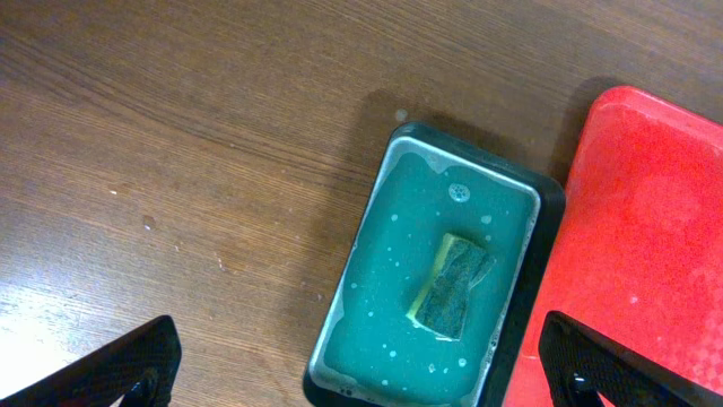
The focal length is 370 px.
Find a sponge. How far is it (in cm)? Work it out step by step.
Position in the image: (463, 260)
Edge pixels: (431, 330), (472, 243)
Size in the image = sqrt((472 - 431)^2 + (330 - 243)^2) = 96 px
Real size ≈ 9.5 cm
Depth = focal length * real size / size in the image = 370 * 9.5 / 96 = 36.6 cm
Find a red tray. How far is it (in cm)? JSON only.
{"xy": [634, 280], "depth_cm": 40.9}
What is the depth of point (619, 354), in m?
0.069
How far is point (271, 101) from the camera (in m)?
0.362
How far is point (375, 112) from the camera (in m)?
0.377
